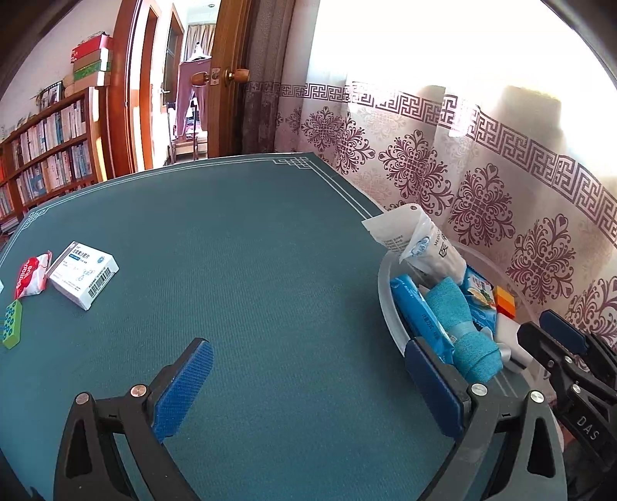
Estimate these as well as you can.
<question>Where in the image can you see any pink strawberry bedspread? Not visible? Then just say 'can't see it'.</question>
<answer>can't see it</answer>
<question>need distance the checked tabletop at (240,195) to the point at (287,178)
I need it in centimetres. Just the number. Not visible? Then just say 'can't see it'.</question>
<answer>can't see it</answer>
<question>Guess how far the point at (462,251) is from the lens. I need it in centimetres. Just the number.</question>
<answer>26.6</answer>
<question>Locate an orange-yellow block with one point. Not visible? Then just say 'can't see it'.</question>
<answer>(504,301)</answer>
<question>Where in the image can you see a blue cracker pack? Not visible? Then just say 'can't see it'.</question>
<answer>(420,320)</answer>
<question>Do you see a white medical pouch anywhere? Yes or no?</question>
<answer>Yes.</answer>
